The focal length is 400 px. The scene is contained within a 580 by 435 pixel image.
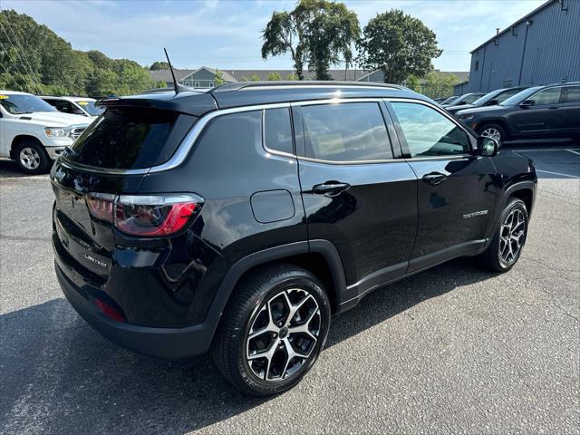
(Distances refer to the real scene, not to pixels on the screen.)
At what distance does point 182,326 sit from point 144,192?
72 cm

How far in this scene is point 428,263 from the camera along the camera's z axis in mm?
3227

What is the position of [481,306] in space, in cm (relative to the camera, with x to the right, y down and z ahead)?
(165, 77, 342)

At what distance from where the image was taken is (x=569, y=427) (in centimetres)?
217

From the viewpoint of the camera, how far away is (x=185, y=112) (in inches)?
83.3

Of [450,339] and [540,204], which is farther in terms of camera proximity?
[540,204]

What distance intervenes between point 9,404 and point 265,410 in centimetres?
151

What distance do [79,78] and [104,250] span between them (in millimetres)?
72713

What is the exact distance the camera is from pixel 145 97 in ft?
7.73

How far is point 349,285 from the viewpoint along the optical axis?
2.69 m

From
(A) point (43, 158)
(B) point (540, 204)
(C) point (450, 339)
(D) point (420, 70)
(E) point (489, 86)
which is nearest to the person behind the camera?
(C) point (450, 339)

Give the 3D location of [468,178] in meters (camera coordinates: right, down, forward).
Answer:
(1.53, -0.34, 3.38)

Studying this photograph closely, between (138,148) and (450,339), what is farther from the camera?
(450,339)

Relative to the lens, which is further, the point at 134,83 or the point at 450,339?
the point at 134,83

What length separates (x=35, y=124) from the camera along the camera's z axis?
29.5 feet

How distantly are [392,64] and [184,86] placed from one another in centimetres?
5369

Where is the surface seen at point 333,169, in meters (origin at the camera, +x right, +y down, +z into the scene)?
(0.28, -0.31, 2.51)

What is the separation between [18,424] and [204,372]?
1038mm

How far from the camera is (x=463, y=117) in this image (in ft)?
37.2

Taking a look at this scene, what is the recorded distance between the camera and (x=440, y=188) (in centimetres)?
315

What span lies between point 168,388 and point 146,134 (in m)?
1.56

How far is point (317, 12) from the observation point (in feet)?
146

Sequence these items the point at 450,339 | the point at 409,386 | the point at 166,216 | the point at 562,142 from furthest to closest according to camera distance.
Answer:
1. the point at 562,142
2. the point at 450,339
3. the point at 409,386
4. the point at 166,216
